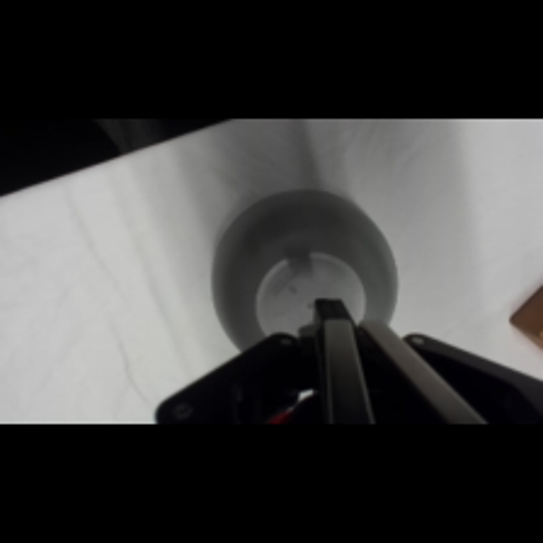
In camera coordinates, the spot at pixel [212, 343] has a depth of 29.8 cm.
In camera coordinates, the bowl seen at [304, 279] has a depth of 21.9 cm.
The distance of the spot at pixel [527, 301] from the bowl seen at [304, 279] is about 23.9 cm.
The distance between the lens and the spot at pixel [32, 410] is 31.3 cm.
The distance from the spot at pixel [32, 410] to the spot at pixel [258, 335] is 27.5 cm.
